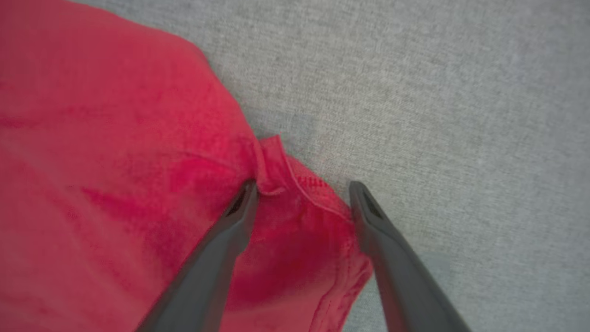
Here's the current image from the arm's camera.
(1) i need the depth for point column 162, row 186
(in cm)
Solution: Roughly 10.1cm.
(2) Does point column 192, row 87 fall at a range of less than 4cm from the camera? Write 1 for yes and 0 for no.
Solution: 0
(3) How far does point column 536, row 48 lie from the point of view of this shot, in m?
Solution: I'd estimate 0.105m.
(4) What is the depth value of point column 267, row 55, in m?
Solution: About 0.100m.
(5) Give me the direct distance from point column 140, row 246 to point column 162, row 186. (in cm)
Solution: About 3.3cm.
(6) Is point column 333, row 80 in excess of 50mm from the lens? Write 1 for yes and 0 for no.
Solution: 1
